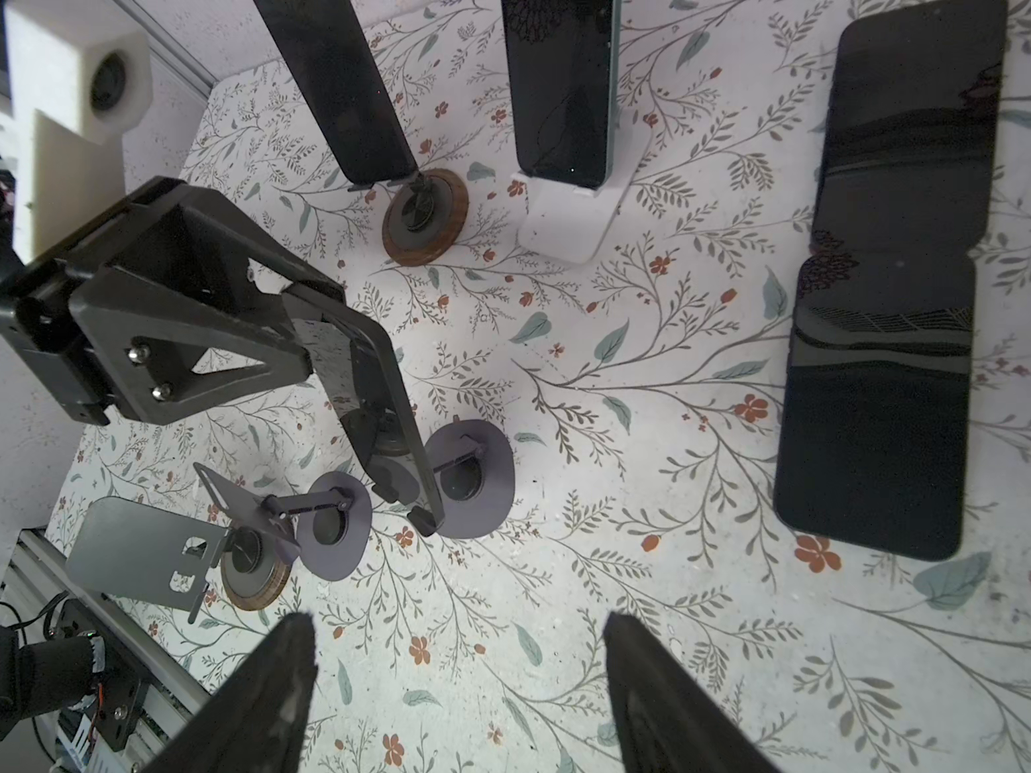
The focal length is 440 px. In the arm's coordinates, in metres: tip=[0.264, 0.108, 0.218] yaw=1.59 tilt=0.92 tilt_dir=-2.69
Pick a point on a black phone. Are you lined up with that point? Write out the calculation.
Black phone: at (317, 31)
Spot straight below the gripper: (624, 580)
Offset right in the image ~ -0.128 m
Offset up in the image ~ 0.322 m
Image right, in the arm's axes = (cos(yaw), sin(yaw)) = (cos(1.59), sin(1.59)) = (-0.019, 1.000)
Image up, in the arm's axes = (-sin(yaw), cos(yaw)) = (-1.000, -0.019)
Move = offset right * image right + offset up * image up = -0.128 * (-0.019, 1.000) + 0.322 * (-1.000, -0.019) = (-0.320, -0.134) m
Goal = tip + move = (0.264, 0.108) + (-0.320, -0.134) = (-0.056, -0.026) m
Length of the move = sqrt((-0.320)**2 + (-0.134)**2) = 0.347 m
Lined up (within 0.02 m)? 0.347 >= 0.02, so no
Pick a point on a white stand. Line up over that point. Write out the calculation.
White stand: at (568, 210)
Spot straight below the gripper: (624, 580)
Offset right in the image ~ -0.008 m
Offset up in the image ~ 0.247 m
Image right, in the arm's axes = (cos(yaw), sin(yaw)) = (cos(1.59), sin(1.59)) = (-0.019, 1.000)
Image up, in the arm's axes = (-sin(yaw), cos(yaw)) = (-1.000, -0.019)
Move = offset right * image right + offset up * image up = -0.008 * (-0.019, 1.000) + 0.247 * (-1.000, -0.019) = (-0.247, -0.013) m
Goal = tip + move = (0.264, 0.108) + (-0.247, -0.013) = (0.017, 0.095) m
Length of the move = sqrt((-0.247)**2 + (-0.013)**2) = 0.247 m
Already lined up (within 0.02 m)? 0.247 >= 0.02, so no
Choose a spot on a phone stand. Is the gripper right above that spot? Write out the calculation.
Phone stand: at (467, 448)
Spot straight below the gripper: (624, 580)
Offset right in the image ~ -0.094 m
Offset up in the image ~ 0.082 m
Image right, in the arm's axes = (cos(yaw), sin(yaw)) = (cos(1.59), sin(1.59)) = (-0.019, 1.000)
Image up, in the arm's axes = (-sin(yaw), cos(yaw)) = (-1.000, -0.019)
Move = offset right * image right + offset up * image up = -0.094 * (-0.019, 1.000) + 0.082 * (-1.000, -0.019) = (-0.080, -0.096) m
Goal = tip + move = (0.264, 0.108) + (-0.080, -0.096) = (0.184, 0.012) m
Length of the move = sqrt((-0.080)**2 + (-0.096)**2) = 0.125 m
Lined up (within 0.02 m)? 0.125 >= 0.02, so no
